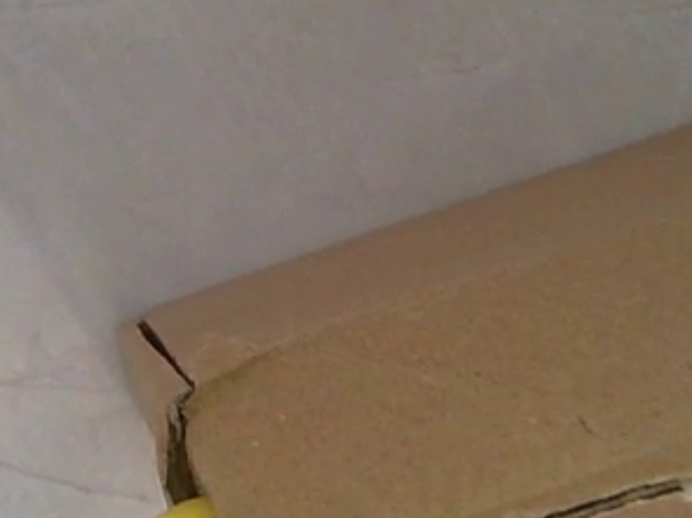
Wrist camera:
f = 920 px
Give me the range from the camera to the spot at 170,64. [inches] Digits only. 9.4
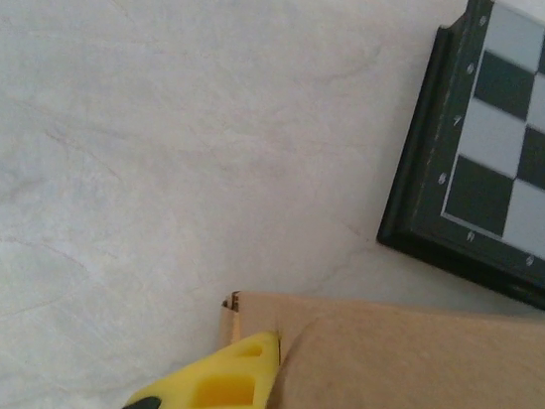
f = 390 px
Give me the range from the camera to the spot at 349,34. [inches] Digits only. 11.1
